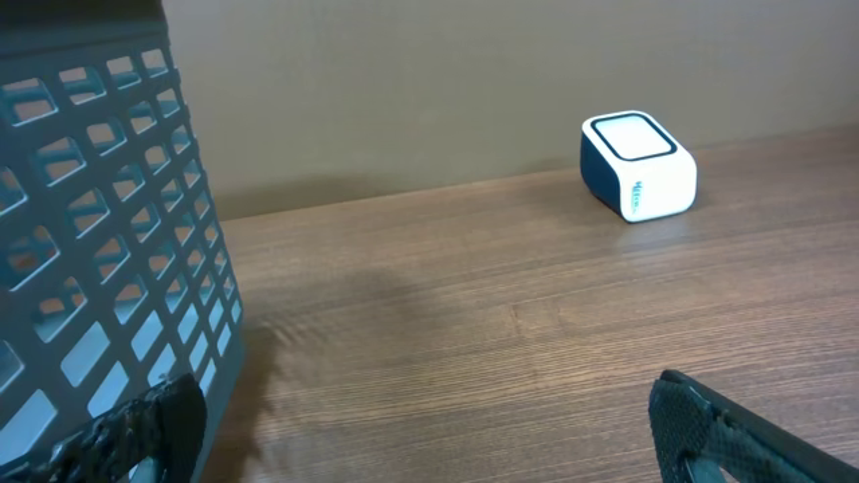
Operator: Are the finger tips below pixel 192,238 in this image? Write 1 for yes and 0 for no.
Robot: 1
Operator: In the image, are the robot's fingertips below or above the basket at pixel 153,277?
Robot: below
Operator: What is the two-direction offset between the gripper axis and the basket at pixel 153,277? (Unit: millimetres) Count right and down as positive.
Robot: [-146, 44]
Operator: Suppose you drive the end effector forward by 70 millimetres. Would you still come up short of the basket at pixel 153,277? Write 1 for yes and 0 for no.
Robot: 1
